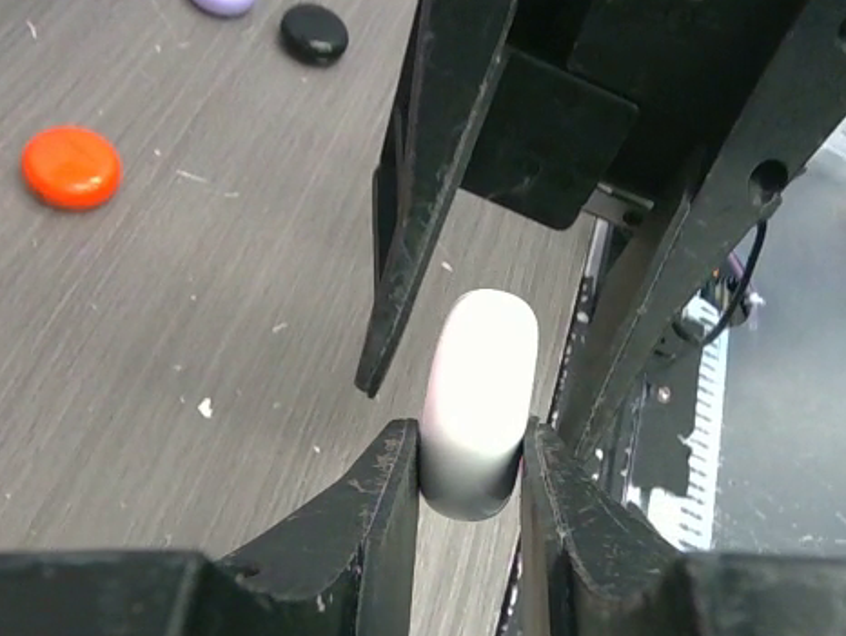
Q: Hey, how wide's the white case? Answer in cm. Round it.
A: 2
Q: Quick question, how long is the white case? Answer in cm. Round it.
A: 5
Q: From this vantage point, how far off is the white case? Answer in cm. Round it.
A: 13
